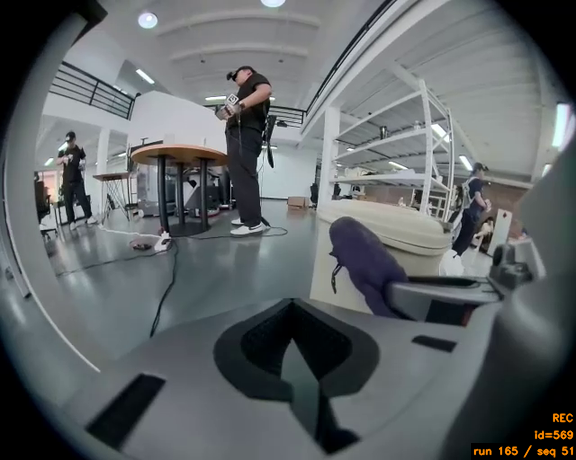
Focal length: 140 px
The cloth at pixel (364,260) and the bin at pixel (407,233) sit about 7.5 centimetres from each other.
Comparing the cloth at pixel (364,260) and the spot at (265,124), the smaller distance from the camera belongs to the cloth at pixel (364,260).
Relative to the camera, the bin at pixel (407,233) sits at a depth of 13.8 centimetres.
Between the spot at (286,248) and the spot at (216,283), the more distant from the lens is the spot at (286,248).
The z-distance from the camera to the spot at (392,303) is 9.9 centimetres.
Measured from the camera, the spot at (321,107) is 250.0 centimetres away.
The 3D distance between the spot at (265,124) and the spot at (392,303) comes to 151.0 centimetres.
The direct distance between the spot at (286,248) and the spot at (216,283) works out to 58.0 centimetres.
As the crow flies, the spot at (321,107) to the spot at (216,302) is 395.2 centimetres.
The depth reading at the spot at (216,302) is 45.7 centimetres.
